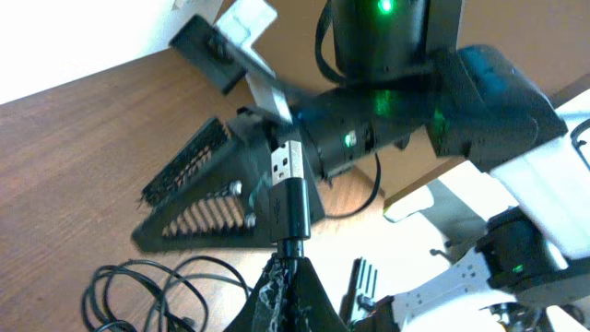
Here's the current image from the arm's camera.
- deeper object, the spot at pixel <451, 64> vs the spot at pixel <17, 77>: spot at pixel <17, 77>
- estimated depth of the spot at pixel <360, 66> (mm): 183
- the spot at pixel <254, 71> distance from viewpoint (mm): 173
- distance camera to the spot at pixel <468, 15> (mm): 695
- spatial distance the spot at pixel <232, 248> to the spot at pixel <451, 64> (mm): 188
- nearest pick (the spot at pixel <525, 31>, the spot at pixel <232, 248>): spot at pixel <232, 248>
